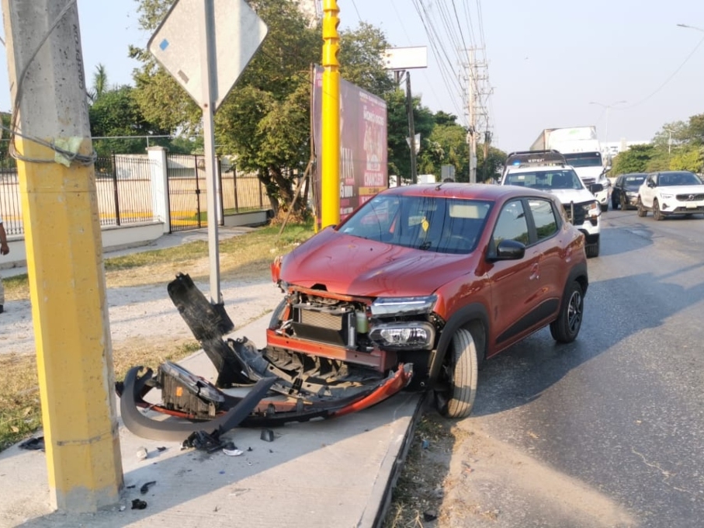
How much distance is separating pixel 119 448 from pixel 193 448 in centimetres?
81

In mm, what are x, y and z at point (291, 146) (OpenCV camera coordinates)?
(-1939, -3797, 21858)

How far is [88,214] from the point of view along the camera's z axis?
3214mm

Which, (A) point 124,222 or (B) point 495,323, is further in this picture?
(A) point 124,222

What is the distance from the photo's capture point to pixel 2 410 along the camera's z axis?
507cm

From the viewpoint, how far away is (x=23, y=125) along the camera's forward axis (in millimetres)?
3093

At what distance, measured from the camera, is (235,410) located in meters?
4.15

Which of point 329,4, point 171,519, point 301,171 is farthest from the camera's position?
point 301,171

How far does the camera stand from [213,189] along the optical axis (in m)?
5.64

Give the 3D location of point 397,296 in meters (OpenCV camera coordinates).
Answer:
(0.32, 0.23, 4.69)

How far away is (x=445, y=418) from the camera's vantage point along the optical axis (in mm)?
5175

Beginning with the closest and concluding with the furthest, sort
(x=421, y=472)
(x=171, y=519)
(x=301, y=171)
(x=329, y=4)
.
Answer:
(x=171, y=519) → (x=421, y=472) → (x=329, y=4) → (x=301, y=171)

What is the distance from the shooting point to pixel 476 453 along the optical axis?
4533 mm

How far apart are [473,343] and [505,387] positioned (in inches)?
47.0

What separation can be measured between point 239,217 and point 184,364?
63.6 ft

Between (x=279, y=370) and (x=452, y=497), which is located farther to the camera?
(x=279, y=370)

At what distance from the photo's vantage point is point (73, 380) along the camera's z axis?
10.5 ft

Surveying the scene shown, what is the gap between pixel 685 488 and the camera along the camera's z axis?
12.7ft

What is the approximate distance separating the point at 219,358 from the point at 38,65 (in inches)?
97.7

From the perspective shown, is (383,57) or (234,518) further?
(383,57)

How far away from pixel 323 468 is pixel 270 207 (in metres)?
25.3

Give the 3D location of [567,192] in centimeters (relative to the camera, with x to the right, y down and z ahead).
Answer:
(456, -150, 1397)

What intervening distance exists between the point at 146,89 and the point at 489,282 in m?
20.0
